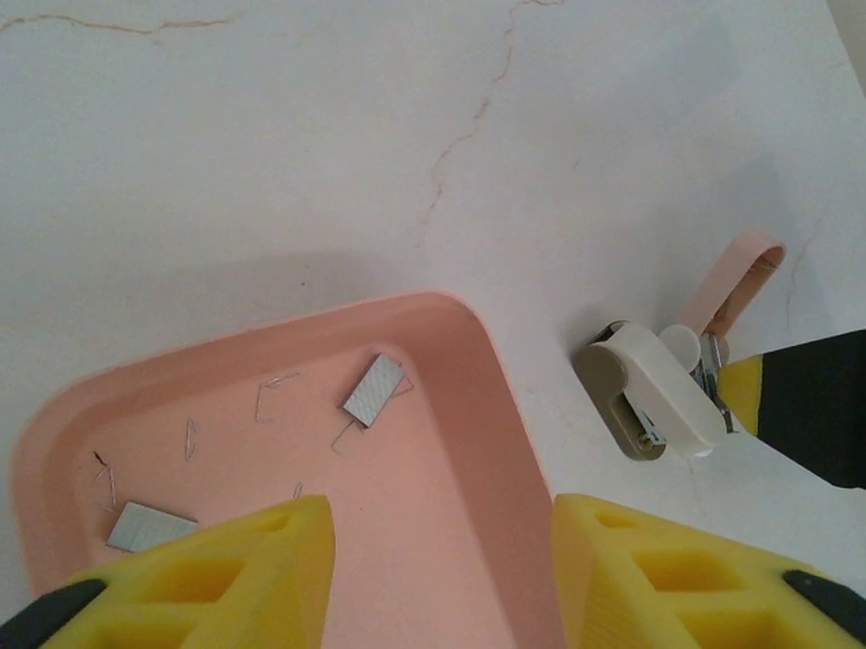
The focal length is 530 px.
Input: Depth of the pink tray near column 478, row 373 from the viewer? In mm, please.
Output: 183 millimeters
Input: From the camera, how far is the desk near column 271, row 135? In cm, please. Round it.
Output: 21 centimeters
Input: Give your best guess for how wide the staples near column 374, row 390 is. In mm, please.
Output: 12 millimeters
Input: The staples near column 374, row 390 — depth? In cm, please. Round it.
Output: 19 centimeters
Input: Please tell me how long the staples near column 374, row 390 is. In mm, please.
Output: 26 millimeters
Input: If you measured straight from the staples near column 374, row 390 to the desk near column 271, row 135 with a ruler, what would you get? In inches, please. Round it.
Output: 4 inches
